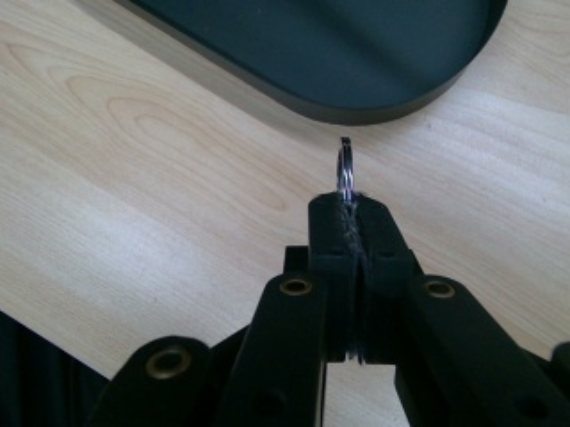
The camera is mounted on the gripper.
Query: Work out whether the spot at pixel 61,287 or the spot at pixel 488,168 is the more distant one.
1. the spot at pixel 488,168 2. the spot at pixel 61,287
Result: 2
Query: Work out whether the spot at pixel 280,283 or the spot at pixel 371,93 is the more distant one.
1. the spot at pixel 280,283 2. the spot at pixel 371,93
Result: 2
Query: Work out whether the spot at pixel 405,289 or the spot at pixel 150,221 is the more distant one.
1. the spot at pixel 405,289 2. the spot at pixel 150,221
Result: 2
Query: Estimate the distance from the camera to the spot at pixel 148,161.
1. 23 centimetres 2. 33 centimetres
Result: 1
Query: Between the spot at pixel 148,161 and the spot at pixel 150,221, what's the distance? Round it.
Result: 4 centimetres
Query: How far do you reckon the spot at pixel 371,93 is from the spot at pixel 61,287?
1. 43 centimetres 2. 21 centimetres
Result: 2
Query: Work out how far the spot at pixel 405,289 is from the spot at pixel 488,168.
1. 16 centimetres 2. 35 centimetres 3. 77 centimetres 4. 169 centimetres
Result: 1
